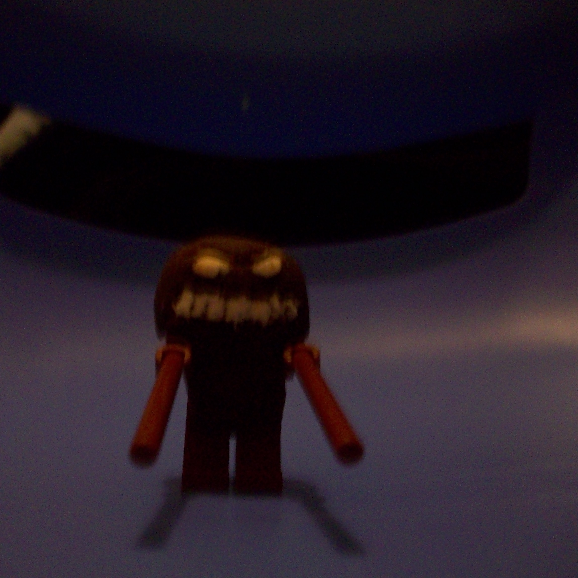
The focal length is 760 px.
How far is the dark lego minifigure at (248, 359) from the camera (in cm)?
10.9
